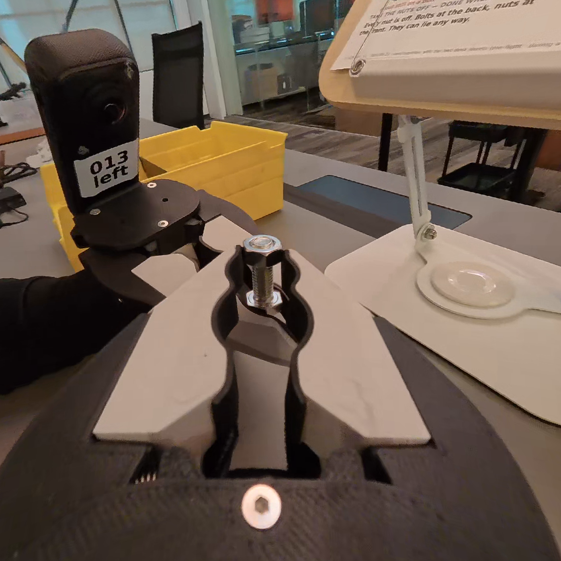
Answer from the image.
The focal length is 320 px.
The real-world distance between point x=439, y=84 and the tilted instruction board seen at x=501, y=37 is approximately 3.6 cm.
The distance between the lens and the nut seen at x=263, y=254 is 13.4 cm.
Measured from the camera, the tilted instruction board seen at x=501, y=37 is 19.1 cm away.
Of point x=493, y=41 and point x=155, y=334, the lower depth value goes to point x=155, y=334.
